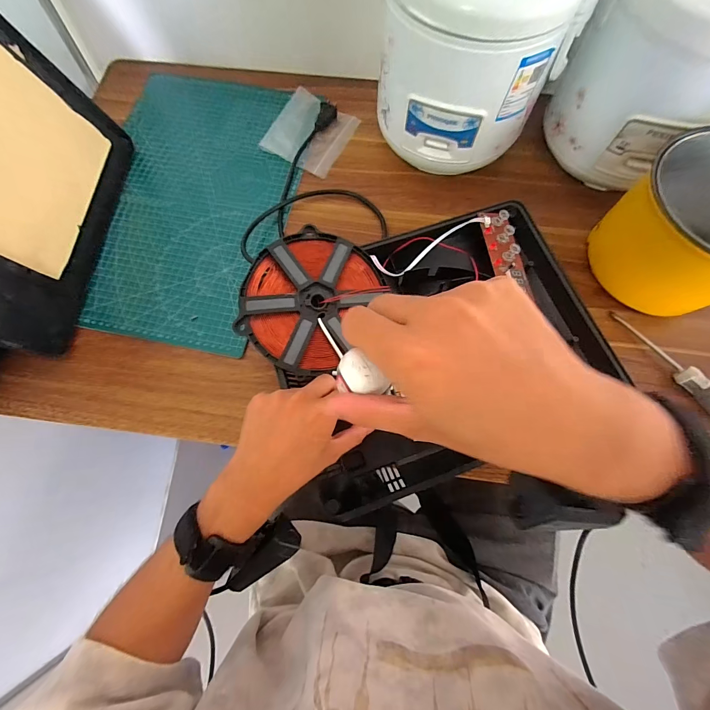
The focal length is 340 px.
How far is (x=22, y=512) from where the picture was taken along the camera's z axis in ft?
1.885

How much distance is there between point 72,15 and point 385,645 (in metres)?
0.931

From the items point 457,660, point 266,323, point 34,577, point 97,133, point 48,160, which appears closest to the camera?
point 457,660

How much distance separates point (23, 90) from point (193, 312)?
0.308 metres

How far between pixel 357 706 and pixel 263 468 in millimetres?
162

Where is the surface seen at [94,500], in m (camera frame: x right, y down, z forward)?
(-0.536, 0.300, 0.699)

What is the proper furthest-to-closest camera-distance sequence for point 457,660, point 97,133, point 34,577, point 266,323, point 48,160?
1. point 34,577
2. point 97,133
3. point 48,160
4. point 266,323
5. point 457,660

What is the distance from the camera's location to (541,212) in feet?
1.603

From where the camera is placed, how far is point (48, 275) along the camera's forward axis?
40.2 centimetres

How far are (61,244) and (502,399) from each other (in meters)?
0.532

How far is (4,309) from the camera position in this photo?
36.6 cm

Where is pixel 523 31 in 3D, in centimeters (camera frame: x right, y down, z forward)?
(16.5, -31.7, 33.2)

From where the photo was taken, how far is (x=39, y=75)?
0.407m

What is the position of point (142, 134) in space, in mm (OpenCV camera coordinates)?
(-330, -342, 526)

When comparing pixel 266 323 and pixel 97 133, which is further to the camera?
pixel 97 133

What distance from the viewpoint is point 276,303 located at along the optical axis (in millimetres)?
362

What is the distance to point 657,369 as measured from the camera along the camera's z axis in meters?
0.412

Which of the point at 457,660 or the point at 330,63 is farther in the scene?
the point at 330,63

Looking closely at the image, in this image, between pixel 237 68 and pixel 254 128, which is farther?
pixel 237 68

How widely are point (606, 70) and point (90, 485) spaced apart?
1054mm

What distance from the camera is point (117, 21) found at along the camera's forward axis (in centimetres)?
54.6

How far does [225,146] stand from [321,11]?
29.4cm

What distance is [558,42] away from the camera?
13.89 inches
